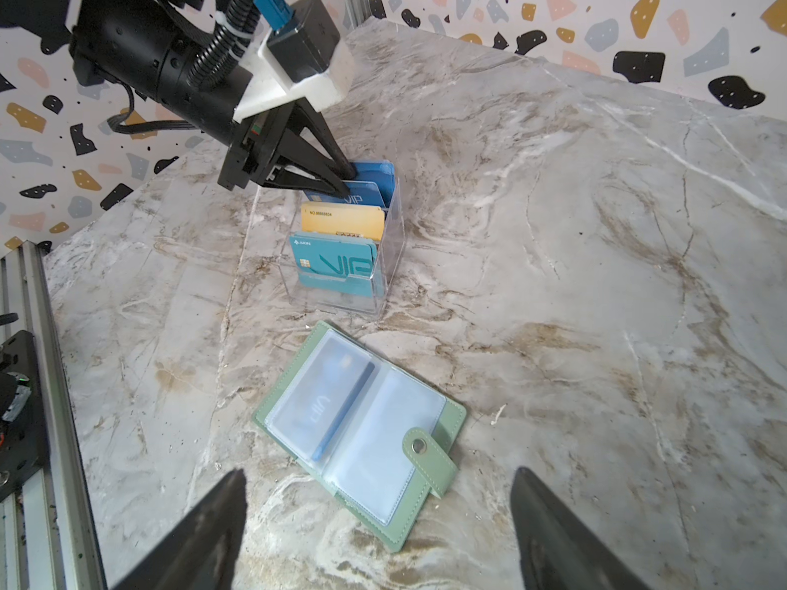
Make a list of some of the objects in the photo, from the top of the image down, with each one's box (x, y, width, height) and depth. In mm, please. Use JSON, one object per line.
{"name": "clear acrylic card holder", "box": [277, 174, 128, 144], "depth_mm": 325}
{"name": "green card wallet", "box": [253, 322, 213, 230], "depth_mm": 261}

